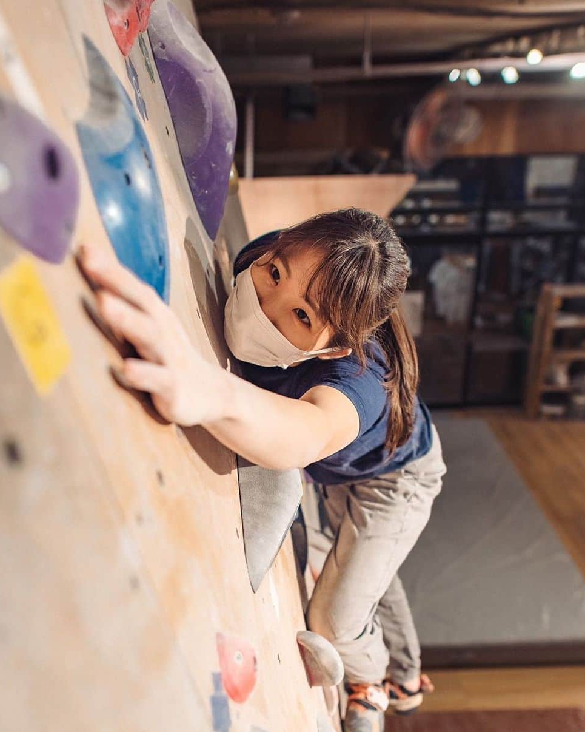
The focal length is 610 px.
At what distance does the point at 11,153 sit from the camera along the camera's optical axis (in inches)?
13.3

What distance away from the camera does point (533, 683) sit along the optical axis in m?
2.14

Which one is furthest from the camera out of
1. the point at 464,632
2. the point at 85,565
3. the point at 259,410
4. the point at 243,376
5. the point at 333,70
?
the point at 333,70

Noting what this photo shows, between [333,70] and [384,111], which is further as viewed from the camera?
[384,111]

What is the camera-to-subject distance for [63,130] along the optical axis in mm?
424

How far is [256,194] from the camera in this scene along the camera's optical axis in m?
1.83

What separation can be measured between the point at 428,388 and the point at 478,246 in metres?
1.05

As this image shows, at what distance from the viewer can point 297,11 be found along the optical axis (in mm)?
2072

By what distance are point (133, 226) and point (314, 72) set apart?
2801mm

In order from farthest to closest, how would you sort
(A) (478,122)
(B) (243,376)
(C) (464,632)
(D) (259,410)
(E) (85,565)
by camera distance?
(A) (478,122), (C) (464,632), (B) (243,376), (D) (259,410), (E) (85,565)

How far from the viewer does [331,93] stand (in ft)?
13.2

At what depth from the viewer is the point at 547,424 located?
4231 millimetres

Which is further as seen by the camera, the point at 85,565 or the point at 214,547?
the point at 214,547

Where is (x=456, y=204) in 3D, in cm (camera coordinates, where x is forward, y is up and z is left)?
(422, 110, -112)

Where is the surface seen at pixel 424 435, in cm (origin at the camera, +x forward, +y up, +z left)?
(121, -14, -26)

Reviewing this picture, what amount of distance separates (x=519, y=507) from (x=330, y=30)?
2254 mm

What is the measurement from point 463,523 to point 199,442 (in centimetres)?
232

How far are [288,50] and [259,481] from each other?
3.17m

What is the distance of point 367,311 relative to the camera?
73 centimetres

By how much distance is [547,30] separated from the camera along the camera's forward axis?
8.32 ft

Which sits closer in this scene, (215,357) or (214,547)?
(214,547)

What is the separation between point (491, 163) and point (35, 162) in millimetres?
4270

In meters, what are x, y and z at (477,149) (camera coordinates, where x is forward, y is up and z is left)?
(4.12, 1.43, -1.22)
